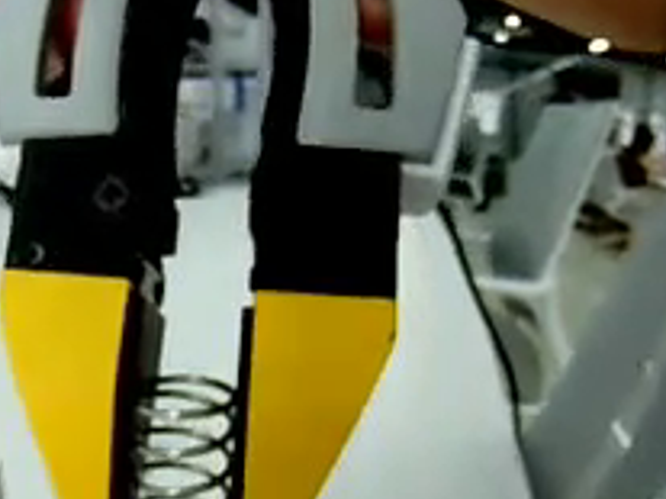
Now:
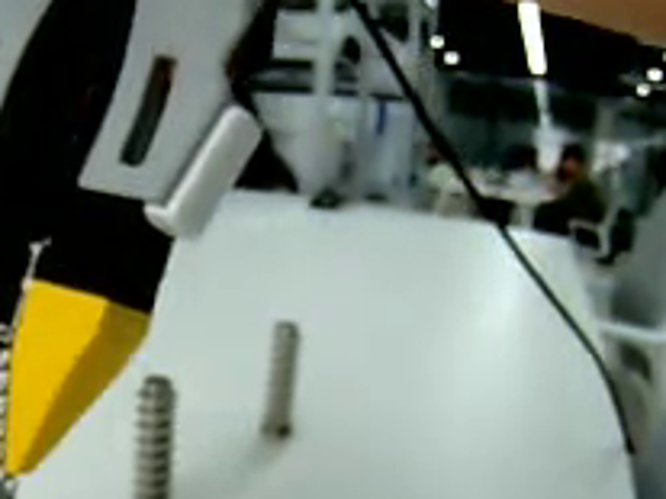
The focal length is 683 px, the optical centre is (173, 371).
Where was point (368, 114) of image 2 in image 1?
[224, 92]
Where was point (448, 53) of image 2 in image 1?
hidden
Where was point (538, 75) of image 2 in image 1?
hidden
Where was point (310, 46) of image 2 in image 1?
hidden
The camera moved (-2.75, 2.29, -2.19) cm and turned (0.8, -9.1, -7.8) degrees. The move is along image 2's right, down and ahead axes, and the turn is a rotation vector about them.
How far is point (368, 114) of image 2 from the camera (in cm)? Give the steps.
In image 1: (224, 92)
Lens distortion: too large to triangulate
Depth ≈ 247.0 cm
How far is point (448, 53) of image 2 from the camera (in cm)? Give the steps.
In image 1: hidden, so can't triangulate
Depth ≈ 431.0 cm
